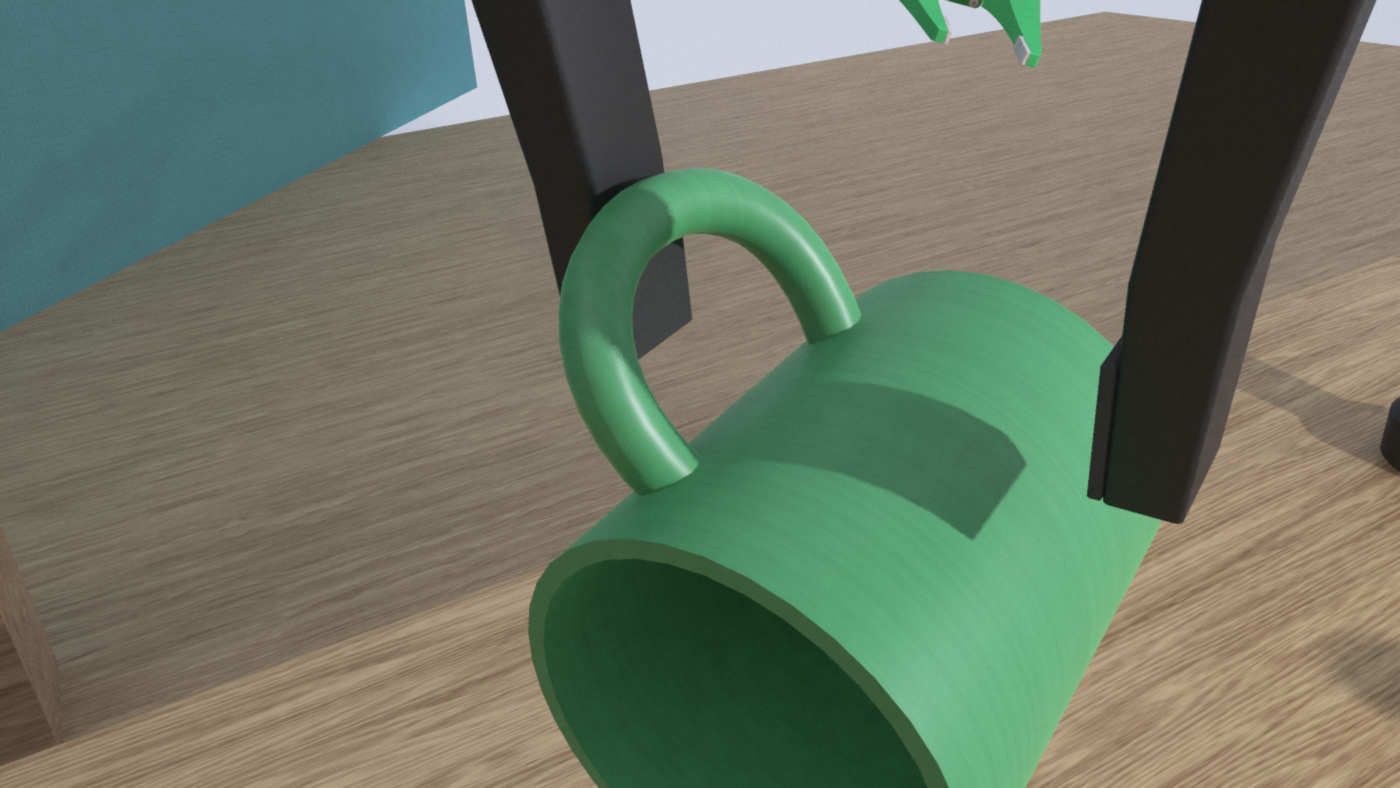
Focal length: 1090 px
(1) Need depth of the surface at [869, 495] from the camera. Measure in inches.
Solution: 5.4
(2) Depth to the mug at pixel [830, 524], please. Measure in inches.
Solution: 5.2
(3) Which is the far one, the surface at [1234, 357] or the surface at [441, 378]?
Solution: surface at [441, 378]
